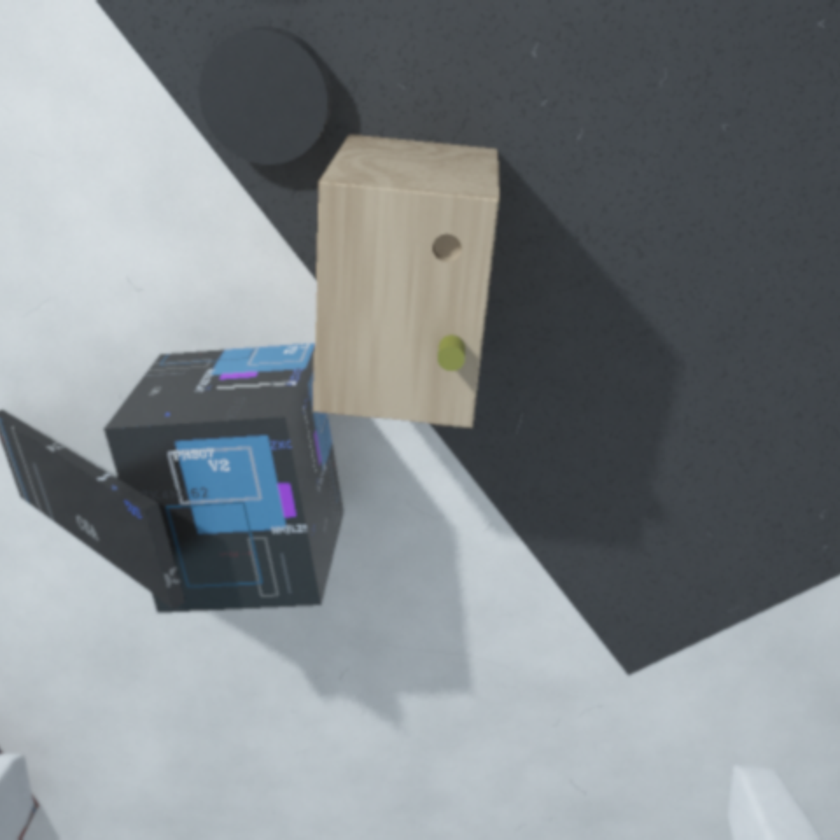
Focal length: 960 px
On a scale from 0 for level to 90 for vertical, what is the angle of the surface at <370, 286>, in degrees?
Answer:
0 deg
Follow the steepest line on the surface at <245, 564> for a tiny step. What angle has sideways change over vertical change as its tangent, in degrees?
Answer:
90 deg
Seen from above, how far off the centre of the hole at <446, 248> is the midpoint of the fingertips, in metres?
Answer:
0.006 m
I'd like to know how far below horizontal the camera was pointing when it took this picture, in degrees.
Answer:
62 deg
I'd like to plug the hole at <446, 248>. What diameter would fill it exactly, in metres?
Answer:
0.009 m
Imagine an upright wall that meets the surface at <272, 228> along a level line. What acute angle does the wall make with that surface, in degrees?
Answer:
88 deg
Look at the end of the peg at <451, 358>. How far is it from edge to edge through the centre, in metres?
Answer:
0.009 m
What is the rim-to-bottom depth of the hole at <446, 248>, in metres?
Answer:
0.005 m
